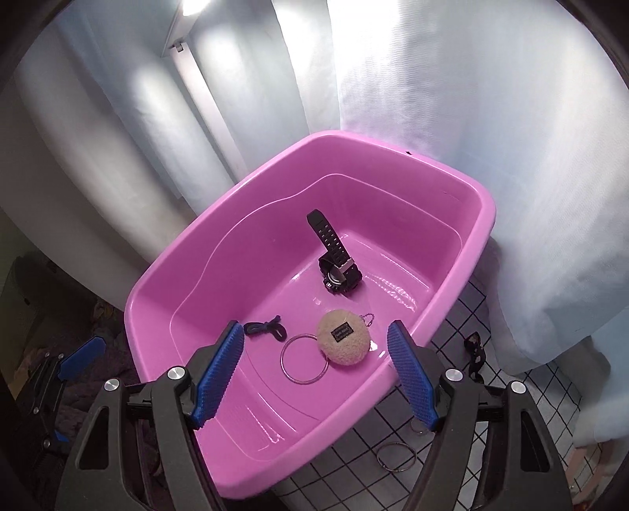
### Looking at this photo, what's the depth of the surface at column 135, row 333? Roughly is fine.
194 mm

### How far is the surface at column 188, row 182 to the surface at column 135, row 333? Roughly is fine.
262 mm

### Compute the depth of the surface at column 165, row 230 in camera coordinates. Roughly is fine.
431 mm

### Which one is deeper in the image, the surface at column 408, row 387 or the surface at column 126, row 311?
the surface at column 126, row 311

